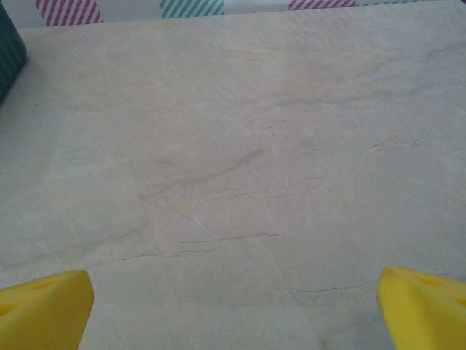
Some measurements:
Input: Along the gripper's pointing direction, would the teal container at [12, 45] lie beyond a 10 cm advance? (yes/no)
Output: yes
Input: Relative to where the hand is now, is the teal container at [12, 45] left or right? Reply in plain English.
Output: To center on the teal container at [12, 45], the arm must translate left.
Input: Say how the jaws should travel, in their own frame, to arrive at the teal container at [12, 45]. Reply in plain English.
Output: In the end effector's own frame, reaching the teal container at [12, 45] takes a move of 23.6 cm left, 6.4 cm up and 26.5 cm forward.
